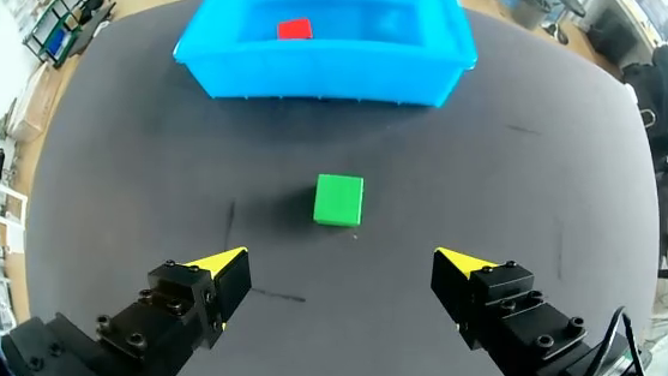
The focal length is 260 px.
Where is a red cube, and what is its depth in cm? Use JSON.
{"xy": [298, 28], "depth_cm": 20.2}
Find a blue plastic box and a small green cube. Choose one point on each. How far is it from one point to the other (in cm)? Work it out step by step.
Blue plastic box: at (399, 55), depth ≈ 15.1 cm
Small green cube: at (337, 191), depth ≈ 16.2 cm
Gap in the image plane ≈ 9.6 cm
Depth gap = 16.2 − 15.1 = 1.1 cm
Straight-line distance = √(gap in the image plane² + depth gap²) = √(9.6² + 1.1²) = 9.7 cm
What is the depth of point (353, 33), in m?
0.240
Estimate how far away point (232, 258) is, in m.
0.088
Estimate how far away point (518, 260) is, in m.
0.172
